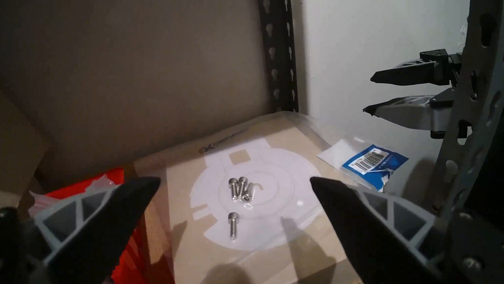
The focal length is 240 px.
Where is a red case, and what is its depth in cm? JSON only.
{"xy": [127, 275], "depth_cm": 15.4}
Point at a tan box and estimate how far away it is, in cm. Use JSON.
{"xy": [284, 260], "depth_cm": 17.0}
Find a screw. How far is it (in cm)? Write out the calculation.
Pixel: (233, 217)
Opposite edges: (230, 238), (234, 212)
Size in the image = sqrt((234 - 230)^2 + (238 - 212)^2) = 26 px
Physical size ≈ 2.2 cm
Depth = focal length * physical size / size in the image = 240 * 2.2 / 26 = 20.3 cm
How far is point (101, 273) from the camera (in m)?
0.07
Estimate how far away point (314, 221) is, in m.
0.20
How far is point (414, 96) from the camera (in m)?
0.22
